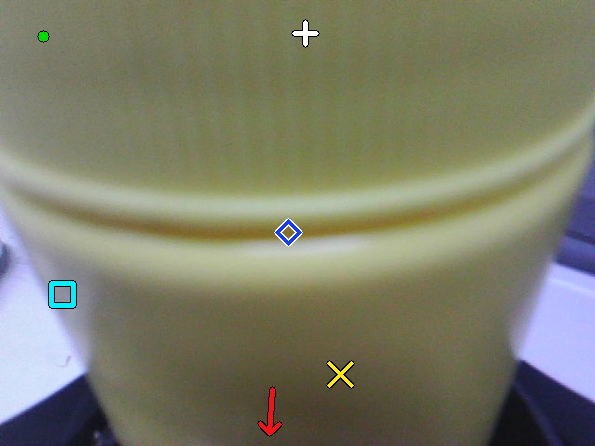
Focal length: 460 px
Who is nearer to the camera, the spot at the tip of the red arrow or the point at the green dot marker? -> Closer: the spot at the tip of the red arrow
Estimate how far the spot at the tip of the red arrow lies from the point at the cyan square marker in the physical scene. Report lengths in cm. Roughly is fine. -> 9 cm
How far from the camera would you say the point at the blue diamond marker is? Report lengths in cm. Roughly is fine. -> Somewhere near 15 cm.
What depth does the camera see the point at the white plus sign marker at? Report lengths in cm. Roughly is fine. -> That's 13 cm.
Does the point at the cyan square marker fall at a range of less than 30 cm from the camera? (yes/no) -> Yes
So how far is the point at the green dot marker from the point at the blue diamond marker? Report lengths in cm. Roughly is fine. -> It comes to 9 cm.
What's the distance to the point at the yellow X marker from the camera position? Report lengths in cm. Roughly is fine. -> I'd estimate 11 cm.
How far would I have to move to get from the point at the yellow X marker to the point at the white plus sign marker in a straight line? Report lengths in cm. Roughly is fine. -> Just about 9 cm.
